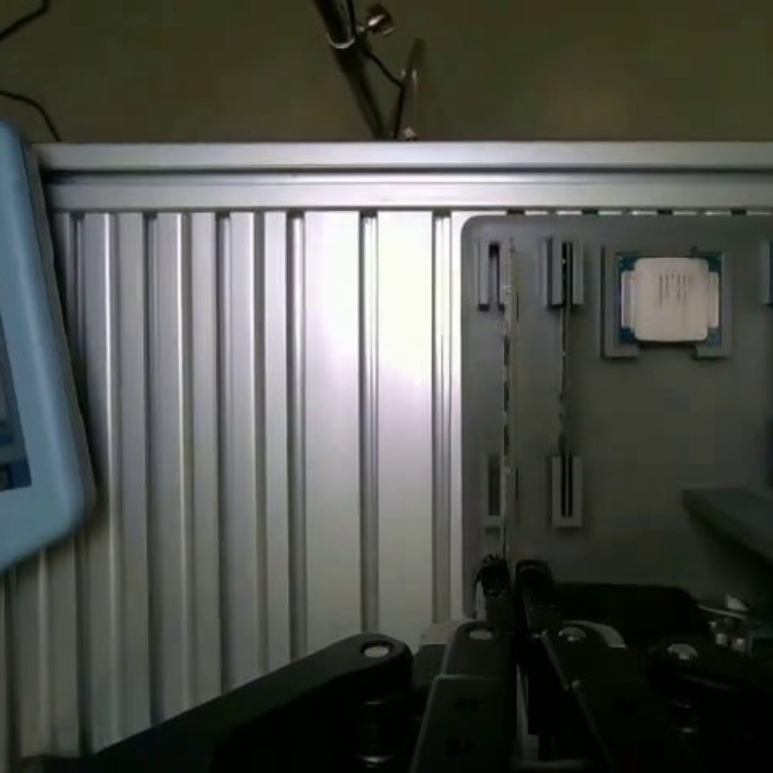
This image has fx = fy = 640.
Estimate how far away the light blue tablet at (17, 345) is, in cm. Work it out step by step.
Physical size ≈ 20.6 cm
Edges: (17, 137), (17, 559)
Size in the image = 559 − 137 = 422 px
Distance from the camera = focal length × physical size ÷ size in the image = 640 × 20.6 ÷ 422 = 31.2 cm
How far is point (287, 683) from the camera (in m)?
0.090
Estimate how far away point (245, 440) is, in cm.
34.3
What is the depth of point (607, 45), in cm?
117.8
